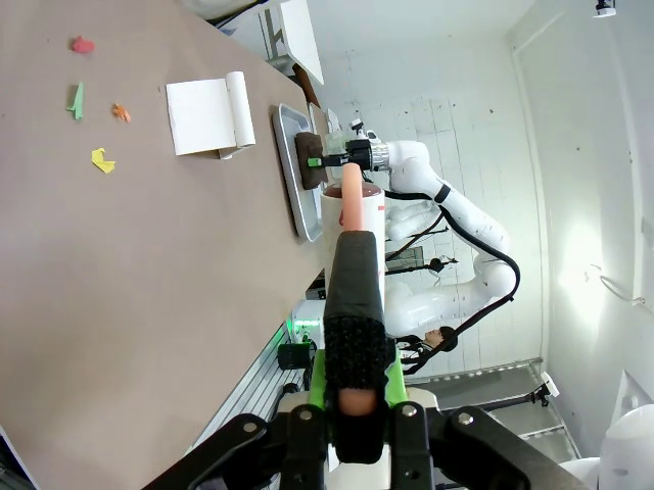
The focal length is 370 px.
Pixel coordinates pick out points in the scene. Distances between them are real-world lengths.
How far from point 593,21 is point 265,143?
248.6cm

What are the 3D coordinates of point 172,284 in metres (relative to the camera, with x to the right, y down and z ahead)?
(-0.183, 0.040, 0.413)

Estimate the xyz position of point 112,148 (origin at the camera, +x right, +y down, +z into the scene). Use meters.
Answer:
(-0.224, -0.107, 0.334)

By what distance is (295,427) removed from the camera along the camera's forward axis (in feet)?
0.30

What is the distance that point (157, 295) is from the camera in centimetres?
38.4

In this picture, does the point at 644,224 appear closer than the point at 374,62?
Yes

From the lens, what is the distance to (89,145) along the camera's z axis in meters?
0.30

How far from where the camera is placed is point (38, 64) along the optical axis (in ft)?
0.75

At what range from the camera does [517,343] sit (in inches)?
154.78

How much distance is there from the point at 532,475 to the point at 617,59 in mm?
2624

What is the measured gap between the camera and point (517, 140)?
3474 millimetres

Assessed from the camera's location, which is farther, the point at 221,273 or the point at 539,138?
the point at 539,138

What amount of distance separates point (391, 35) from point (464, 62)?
0.83 metres

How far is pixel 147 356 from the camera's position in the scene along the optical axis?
0.35m

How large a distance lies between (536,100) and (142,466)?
392.8 centimetres

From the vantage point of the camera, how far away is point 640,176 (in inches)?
63.85

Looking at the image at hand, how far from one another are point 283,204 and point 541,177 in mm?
3499

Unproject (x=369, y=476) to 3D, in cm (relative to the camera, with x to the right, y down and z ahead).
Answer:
(6.0, 31.6, 45.2)

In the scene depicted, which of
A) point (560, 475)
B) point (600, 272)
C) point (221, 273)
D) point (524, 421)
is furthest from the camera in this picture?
point (524, 421)

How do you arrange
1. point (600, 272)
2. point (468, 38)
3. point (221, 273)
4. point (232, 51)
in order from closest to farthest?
point (221, 273) → point (232, 51) → point (600, 272) → point (468, 38)

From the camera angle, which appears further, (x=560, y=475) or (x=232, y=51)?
(x=232, y=51)

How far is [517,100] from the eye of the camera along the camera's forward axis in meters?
3.38

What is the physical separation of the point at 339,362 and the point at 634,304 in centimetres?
265.5
